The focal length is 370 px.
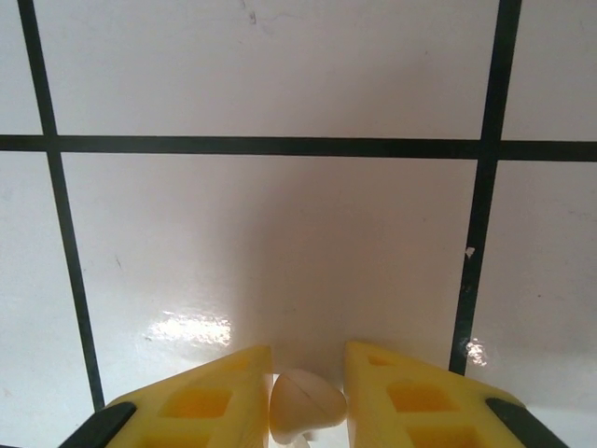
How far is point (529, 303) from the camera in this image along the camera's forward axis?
0.082 metres

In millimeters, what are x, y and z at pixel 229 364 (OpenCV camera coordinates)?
(-15, 29, 79)

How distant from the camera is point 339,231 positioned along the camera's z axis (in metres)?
0.084

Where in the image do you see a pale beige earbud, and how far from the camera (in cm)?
(307, 404), 9.0 cm

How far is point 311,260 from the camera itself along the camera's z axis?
87 millimetres

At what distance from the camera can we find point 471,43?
7.0 centimetres

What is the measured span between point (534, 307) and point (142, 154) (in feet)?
0.316

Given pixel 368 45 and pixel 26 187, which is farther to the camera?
pixel 26 187

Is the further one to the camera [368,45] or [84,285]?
[84,285]

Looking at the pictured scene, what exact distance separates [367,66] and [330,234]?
36 millimetres

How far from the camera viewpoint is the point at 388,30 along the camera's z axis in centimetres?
7.1

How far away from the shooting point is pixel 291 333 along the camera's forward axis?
0.307 feet

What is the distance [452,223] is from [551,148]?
0.024m

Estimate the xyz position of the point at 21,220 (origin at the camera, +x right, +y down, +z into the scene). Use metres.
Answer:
(-0.073, -0.002, 0.096)

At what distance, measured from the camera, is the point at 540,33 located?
0.068 m

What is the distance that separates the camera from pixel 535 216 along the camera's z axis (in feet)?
0.252

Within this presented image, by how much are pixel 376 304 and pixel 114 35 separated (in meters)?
0.084
